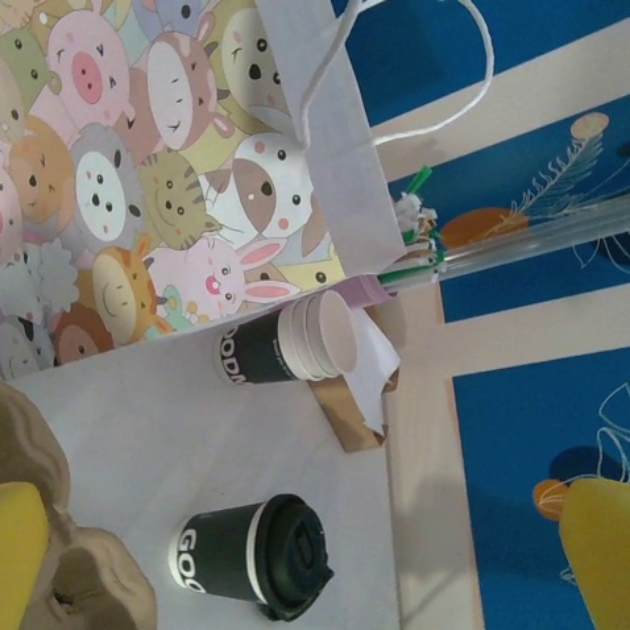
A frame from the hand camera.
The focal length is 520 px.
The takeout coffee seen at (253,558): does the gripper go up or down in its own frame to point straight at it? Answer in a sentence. For pointing at the takeout coffee seen at (253,558), the required vertical shift in the gripper frame is down.
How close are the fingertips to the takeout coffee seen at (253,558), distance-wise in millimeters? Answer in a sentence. The takeout coffee seen at (253,558) is 336 millimeters away.
